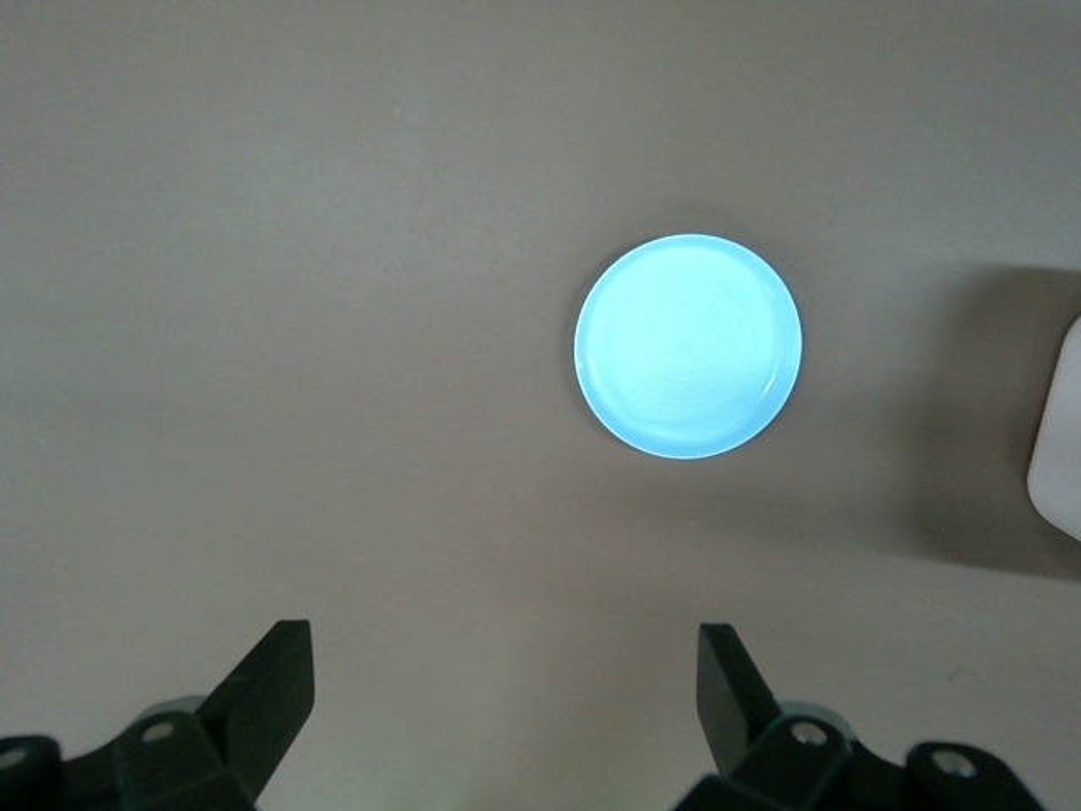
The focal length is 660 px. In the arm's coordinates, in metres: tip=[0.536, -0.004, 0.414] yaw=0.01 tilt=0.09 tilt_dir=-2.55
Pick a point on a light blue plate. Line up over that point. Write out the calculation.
Light blue plate: pixel (688, 338)
Where the gripper would land: (570, 417)
Gap right in the picture: about 0.101 m
Gap up in the picture: about 0.068 m
Picture right, in the arm's axes = (cos(yaw), sin(yaw)) = (cos(0.01), sin(0.01)) = (1.000, 0.010)
Picture up, in the arm's axes = (-sin(yaw), cos(yaw)) = (-0.010, 1.000)
Move = gap right * picture right + gap up * picture up = 0.101 * (1.000, 0.010) + 0.068 * (-0.010, 1.000) = (0.100, 0.069) m
New position = tip + move = (0.536, -0.004) + (0.100, 0.069) = (0.636, 0.065) m
Length of the move = sqrt(0.100^2 + 0.069^2) = 0.121 m
Already lined up (within 0.02 m)? 0.121 >= 0.02, so no
